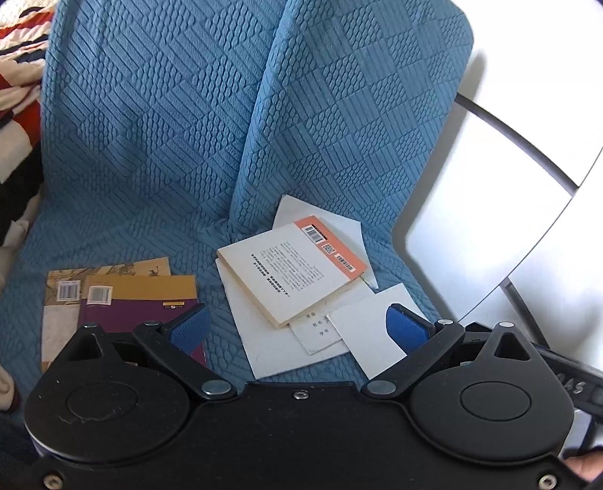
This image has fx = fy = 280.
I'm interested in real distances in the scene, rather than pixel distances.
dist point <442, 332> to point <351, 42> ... 15.8 inches
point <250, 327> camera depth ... 13.6 inches
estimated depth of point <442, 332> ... 3.5 inches
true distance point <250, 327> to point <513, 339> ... 12.3 inches
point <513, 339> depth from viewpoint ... 3.0 inches
